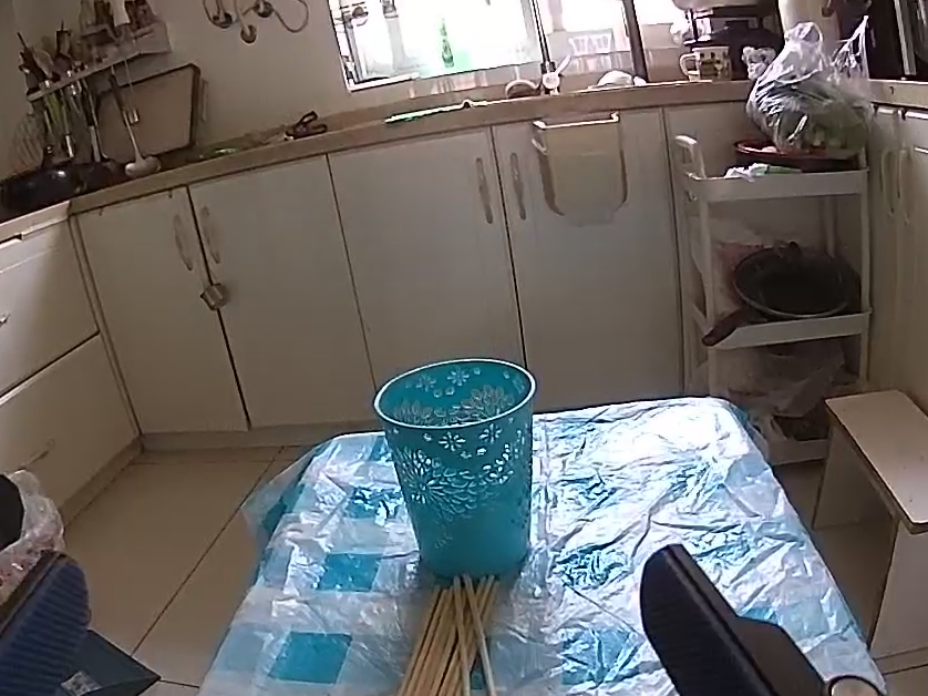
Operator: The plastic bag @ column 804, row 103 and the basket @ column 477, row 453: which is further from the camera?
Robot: plastic bag
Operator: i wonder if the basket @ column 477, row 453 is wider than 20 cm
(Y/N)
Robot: N
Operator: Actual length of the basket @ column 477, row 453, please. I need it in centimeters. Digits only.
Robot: 19.2
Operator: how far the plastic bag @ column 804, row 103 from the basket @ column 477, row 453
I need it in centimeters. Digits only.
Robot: 95.4
